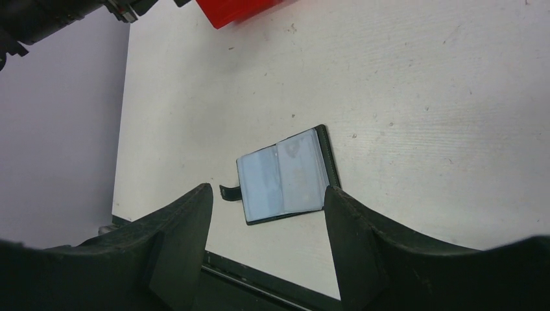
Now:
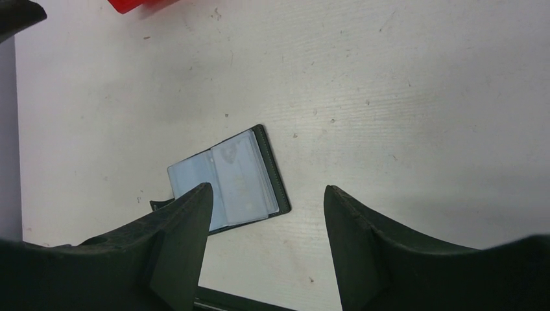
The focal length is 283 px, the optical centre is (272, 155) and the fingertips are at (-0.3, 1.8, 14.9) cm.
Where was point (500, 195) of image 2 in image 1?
out of view
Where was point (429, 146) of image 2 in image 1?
[487, 151]
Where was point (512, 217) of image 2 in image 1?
out of view
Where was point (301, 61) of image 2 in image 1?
[365, 69]
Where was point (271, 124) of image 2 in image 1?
[332, 125]
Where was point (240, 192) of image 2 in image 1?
[299, 184]
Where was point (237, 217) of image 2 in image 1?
[294, 206]
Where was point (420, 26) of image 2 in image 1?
[485, 38]
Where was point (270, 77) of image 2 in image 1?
[335, 83]
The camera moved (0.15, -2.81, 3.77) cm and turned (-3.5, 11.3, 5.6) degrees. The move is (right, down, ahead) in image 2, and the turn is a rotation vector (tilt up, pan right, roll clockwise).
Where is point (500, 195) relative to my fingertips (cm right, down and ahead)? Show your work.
In image 1: out of view, so can't triangulate
Depth by eye ≈ 22.6 cm
Right of the camera ≈ 18.5 cm
Down from the camera ≈ 3.3 cm
From the fingertips = (right, down, depth) − fingertips = (18.5, 3.3, 22.6) − (-0.3, 1.8, 14.9) = (18.8, 1.5, 7.7) cm
Would closing now pinch that exact spot? no
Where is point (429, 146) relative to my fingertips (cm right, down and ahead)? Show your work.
In image 1: (487, 151)
Lens distortion: small
With the camera's turn undone = (487, 151) rotated by (3.5, -11.3, -5.6) degrees = (408, 119)
Shift in y = 119 − 146 = -27 px
Pixels from centre = 119 − 155 = -36 px
Depth = (focal length × move down − pixels from centre × move ahead) ÷ shift = (283 × (-2.81) − (-36) × 3.77) ÷ (-27) = (-795.23 − (-135.72)) ÷ (-27) = -659.51 ÷ (-27) = 24.4 cm
Right of the camera = (x − centre x) × depth ÷ focal length = (429 − 272) × 24.4 ÷ 283 = 13.5 cm
Down from the camera = (y − centre y) × depth ÷ focal length = (146 − 155) × 24.4 ÷ 283 = -0.8 cm
From the fingertips = (right, down, depth) − fingertips = (13.5, -0.8, 24.4) − (-0.3, 1.8, 14.9) = (13.8, -2.6, 9.5) cm
Would closing now pinch that exact spot? no
